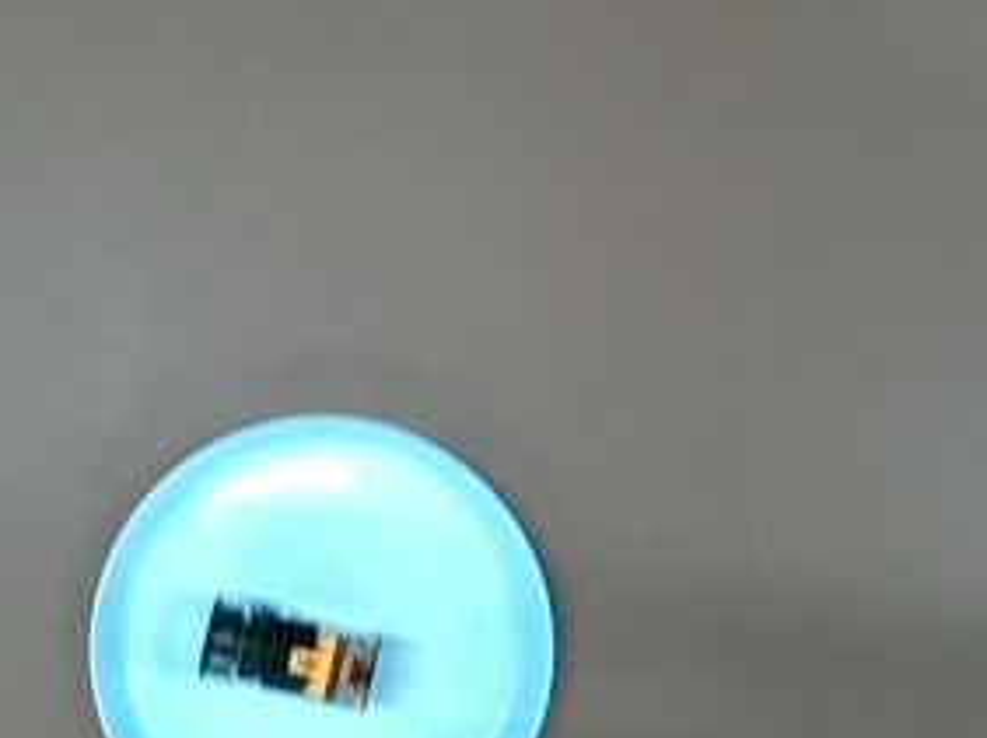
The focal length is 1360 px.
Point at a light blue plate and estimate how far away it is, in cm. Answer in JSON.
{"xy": [341, 522], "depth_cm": 55.7}
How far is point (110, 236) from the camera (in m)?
0.568
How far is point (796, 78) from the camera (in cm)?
56.8
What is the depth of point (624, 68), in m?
0.568
